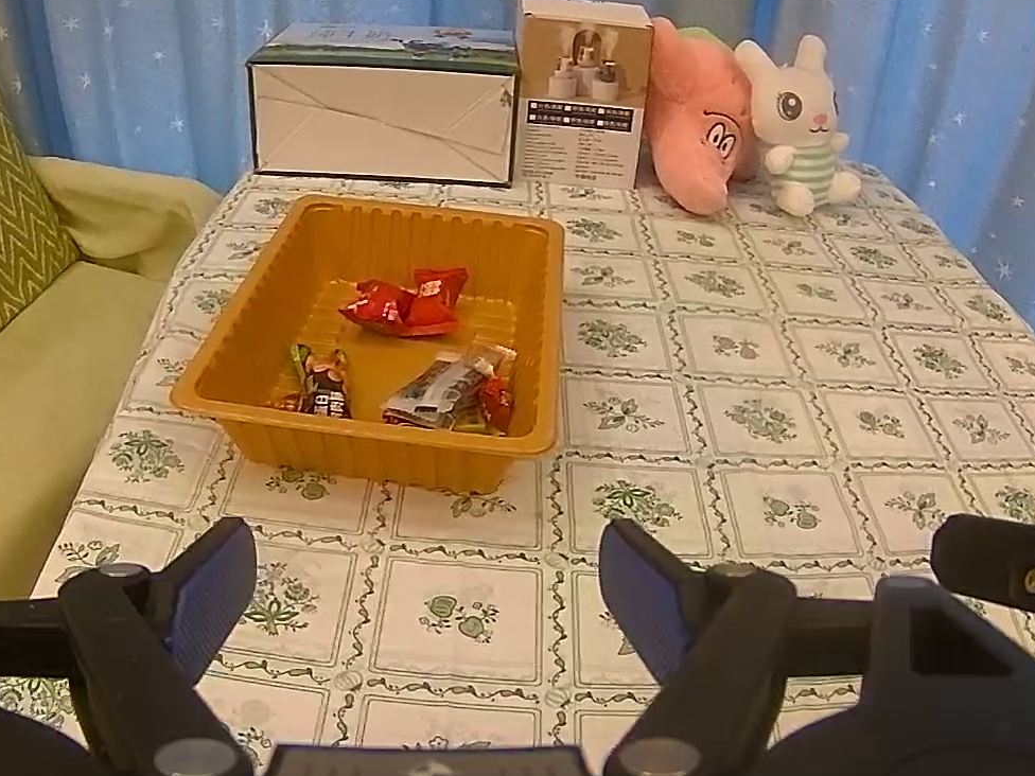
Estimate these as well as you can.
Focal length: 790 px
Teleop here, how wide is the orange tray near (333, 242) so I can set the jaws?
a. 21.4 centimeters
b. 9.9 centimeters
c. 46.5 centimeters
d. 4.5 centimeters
a

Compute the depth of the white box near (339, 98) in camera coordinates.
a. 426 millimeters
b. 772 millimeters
b

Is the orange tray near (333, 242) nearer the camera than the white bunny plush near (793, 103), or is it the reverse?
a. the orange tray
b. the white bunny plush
a

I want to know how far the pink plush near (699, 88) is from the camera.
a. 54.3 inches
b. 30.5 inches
b

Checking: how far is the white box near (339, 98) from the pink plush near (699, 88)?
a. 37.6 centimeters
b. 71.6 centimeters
a

